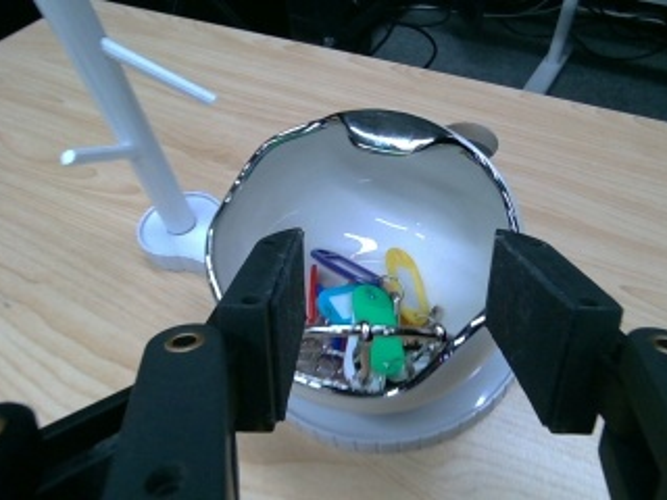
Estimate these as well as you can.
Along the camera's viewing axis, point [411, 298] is 9.1 in out.
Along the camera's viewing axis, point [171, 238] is 12.0 in out.
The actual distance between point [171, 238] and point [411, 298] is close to 6.6 in.
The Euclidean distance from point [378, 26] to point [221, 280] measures 69.7 in.
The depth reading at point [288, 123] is 15.3 in.
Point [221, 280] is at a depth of 7.6 in.
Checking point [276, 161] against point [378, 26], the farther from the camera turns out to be point [378, 26].
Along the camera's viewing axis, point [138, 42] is 20.0 in out.
